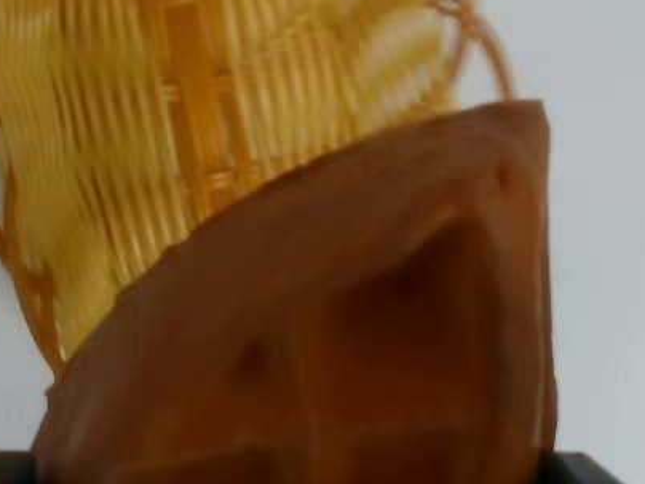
The direct distance between the waffle at pixel (339, 408) and the point at (235, 481) works out to 0.5 inches.
The point at (377, 454) and the point at (569, 293) are 7.6 inches apart.
Between the point at (585, 246) and the point at (641, 71), the distance is 2.1 inches.
Between the point at (585, 246) and the point at (377, 454), the nearer to the camera turns out to be the point at (377, 454).
Given the point at (641, 71) and the point at (559, 465), the farther one from the lens is the point at (641, 71).
The actual distance between the point at (559, 465) and the point at (307, 452) is close to 1.2 inches.
In camera coordinates, the waffle at pixel (339, 408) has a depth of 4.1 inches.
The camera is separated from the point at (569, 293) by 11.3 inches.
